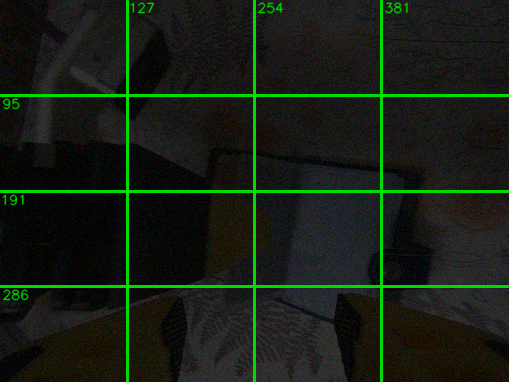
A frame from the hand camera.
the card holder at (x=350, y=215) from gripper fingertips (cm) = 11.6
